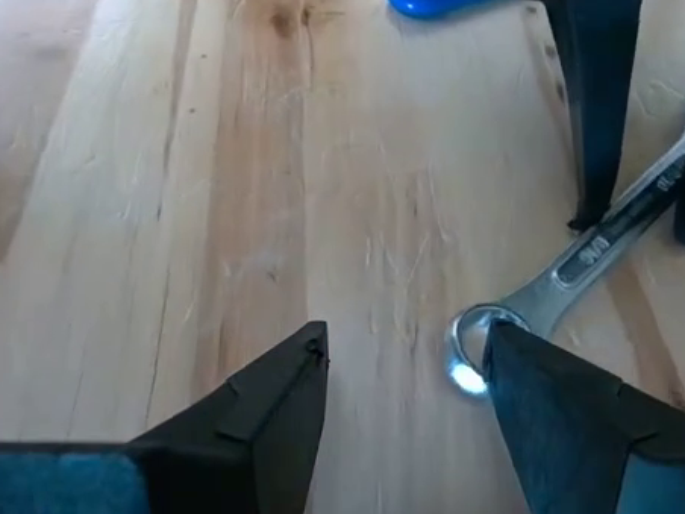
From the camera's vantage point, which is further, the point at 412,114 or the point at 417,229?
the point at 412,114

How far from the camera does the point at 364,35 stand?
0.17m

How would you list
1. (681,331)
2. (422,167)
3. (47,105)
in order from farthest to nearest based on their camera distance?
(47,105), (422,167), (681,331)

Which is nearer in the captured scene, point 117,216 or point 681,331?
point 681,331

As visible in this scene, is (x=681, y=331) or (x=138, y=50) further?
(x=138, y=50)

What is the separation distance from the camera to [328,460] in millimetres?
102

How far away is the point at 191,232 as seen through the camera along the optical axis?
0.13 m

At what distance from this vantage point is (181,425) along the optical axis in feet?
0.20

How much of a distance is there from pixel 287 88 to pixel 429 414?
0.361ft

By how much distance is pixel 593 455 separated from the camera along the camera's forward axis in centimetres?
6.4

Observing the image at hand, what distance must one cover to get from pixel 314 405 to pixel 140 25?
161mm

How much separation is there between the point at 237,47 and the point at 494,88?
0.291 ft

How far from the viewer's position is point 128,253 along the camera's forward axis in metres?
0.13

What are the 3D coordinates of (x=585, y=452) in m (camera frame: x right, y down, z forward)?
(0.034, 0.027, 0.066)

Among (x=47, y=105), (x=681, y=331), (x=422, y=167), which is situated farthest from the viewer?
(x=47, y=105)

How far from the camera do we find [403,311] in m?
0.12

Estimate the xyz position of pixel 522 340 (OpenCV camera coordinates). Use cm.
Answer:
(3.4, 1.6, 9.2)

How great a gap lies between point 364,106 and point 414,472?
0.10 metres

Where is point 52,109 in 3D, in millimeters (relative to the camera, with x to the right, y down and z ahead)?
(-94, -48, 163)

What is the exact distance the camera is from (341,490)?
98 mm

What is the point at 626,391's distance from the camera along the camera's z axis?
0.227 ft

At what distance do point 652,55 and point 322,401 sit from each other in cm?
15.2

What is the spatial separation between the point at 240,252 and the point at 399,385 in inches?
2.10
